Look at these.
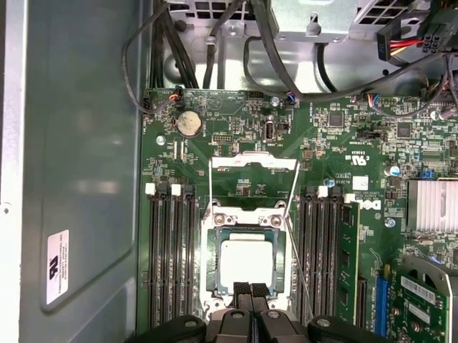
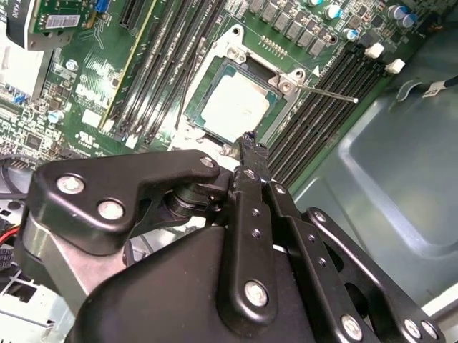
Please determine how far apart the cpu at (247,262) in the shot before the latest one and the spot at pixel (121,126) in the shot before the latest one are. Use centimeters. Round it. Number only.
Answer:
14
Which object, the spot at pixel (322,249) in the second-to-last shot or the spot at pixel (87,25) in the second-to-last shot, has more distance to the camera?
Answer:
spot at pixel (322,249) in the second-to-last shot
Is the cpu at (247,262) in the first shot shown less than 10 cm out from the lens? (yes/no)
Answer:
No.
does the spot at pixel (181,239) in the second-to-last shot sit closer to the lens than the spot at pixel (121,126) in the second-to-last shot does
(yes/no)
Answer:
No.
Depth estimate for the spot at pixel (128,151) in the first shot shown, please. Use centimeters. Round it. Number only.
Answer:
22
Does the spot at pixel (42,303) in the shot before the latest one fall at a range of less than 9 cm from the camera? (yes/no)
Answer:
No.
